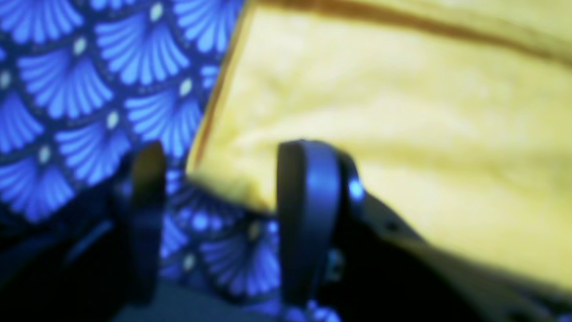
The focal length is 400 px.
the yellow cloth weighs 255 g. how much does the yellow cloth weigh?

the yellow cloth weighs 255 g.

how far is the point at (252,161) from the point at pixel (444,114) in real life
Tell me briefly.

Just about 0.072 m.

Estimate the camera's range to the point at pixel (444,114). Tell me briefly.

0.153 m or so.

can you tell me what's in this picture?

a blurry close-up of dark gripper fingers near the corner of a yellow cloth, which lies on a blue surface with a white fan pattern.

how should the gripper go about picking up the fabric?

pinch it gently near the corner and lift slowly so it doesn't bunch up or drag the patterned surface along.

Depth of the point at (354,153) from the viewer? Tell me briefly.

Estimated at 0.145 m.

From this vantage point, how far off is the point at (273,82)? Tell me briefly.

Estimated at 0.130 m.

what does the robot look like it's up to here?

handling or folding a cloth

